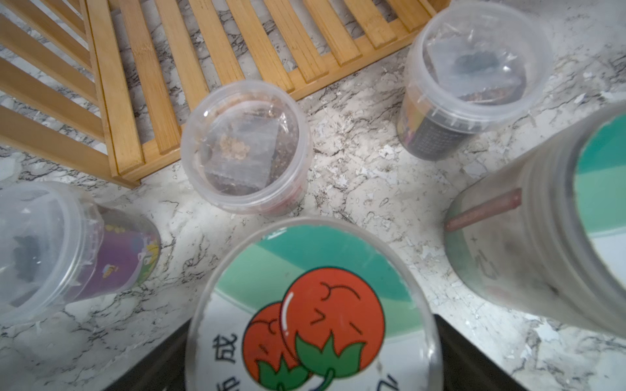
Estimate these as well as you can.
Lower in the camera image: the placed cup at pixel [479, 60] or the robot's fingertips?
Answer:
In the camera image, the robot's fingertips appear lower than the placed cup at pixel [479, 60].
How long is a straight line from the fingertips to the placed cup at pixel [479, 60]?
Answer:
About 15.5 centimetres straight-line.
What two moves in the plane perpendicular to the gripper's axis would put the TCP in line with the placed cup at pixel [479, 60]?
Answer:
Move the gripper 9.1 centimetres right and 9.8 centimetres up.
